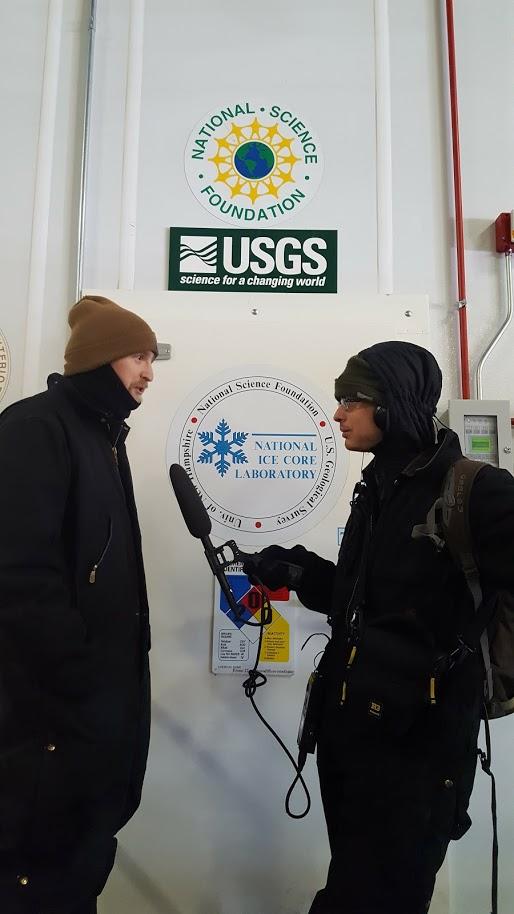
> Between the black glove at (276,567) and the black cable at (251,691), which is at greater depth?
the black cable
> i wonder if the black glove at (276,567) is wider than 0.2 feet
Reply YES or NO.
YES
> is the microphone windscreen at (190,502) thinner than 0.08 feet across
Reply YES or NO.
NO
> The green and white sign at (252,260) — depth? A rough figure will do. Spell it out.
seven feet
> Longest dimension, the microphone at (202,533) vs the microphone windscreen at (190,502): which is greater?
the microphone
